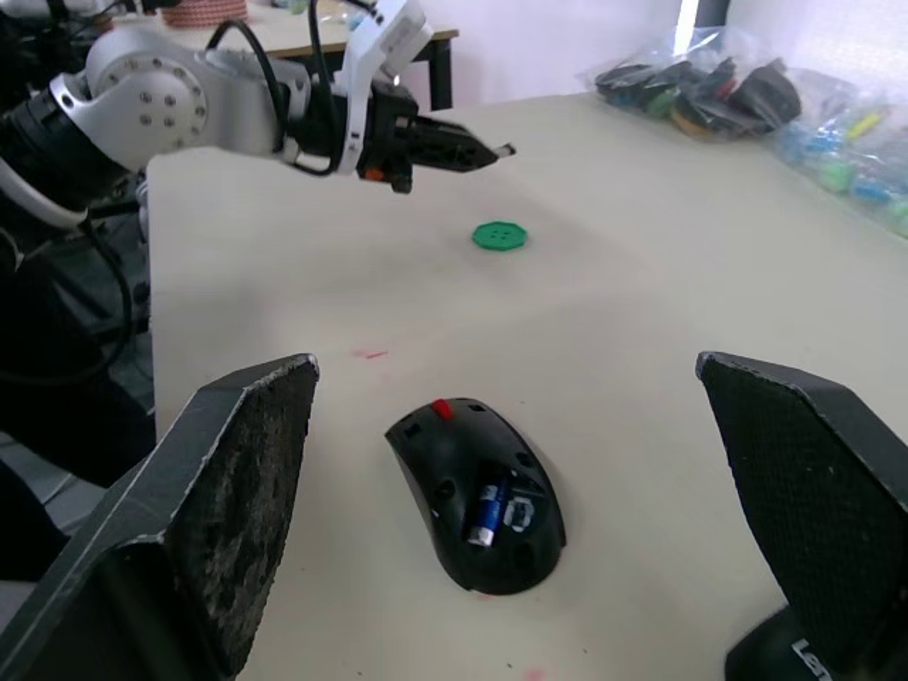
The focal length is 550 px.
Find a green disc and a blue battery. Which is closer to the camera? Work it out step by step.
Green disc: pixel (493, 234), depth ~ 46.8 cm
Blue battery: pixel (490, 510), depth ~ 23.1 cm
Compare the depths: 23.1 < 46.8
Answer: blue battery
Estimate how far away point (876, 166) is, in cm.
49.4
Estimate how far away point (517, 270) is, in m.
0.427
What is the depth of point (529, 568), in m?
0.222
